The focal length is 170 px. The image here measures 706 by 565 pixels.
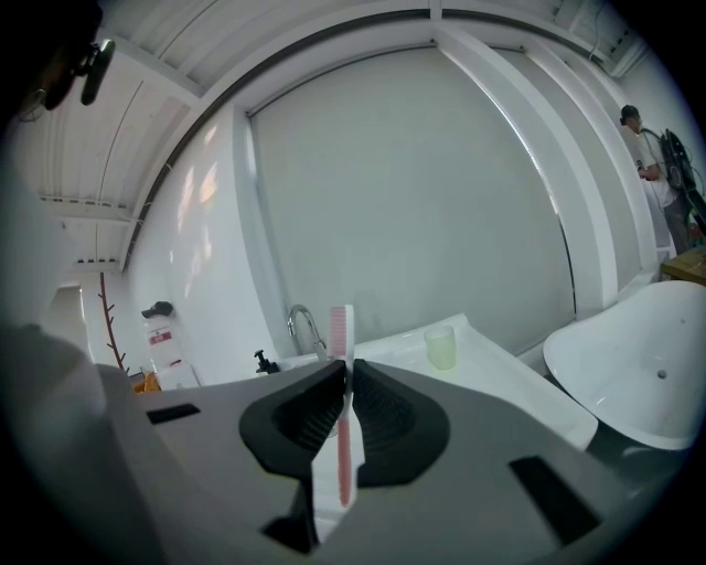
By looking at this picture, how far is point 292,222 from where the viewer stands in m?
0.801

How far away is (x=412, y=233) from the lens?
0.672 metres

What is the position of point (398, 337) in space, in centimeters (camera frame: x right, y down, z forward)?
(15.8, 20.2, 56.1)

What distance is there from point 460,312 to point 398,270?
12.91 inches

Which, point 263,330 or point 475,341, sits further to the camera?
point 263,330

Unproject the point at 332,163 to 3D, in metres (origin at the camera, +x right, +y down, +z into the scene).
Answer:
(-0.108, -0.583, 0.734)

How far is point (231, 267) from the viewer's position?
70.4 centimetres

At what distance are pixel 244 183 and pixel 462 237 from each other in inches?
44.83

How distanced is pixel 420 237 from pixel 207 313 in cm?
121.0

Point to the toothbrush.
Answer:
(343, 432)

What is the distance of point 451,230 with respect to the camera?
2.074 feet

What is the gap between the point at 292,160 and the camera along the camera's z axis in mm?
785

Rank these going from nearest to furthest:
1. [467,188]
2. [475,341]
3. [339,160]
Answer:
[475,341] < [467,188] < [339,160]

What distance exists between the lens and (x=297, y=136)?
772 millimetres

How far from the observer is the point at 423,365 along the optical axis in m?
0.420

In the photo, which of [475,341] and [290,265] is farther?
[290,265]

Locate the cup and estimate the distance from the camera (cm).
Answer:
(440, 348), 37.2 cm

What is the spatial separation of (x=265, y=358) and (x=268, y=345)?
7.2 cm

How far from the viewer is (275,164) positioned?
815 millimetres
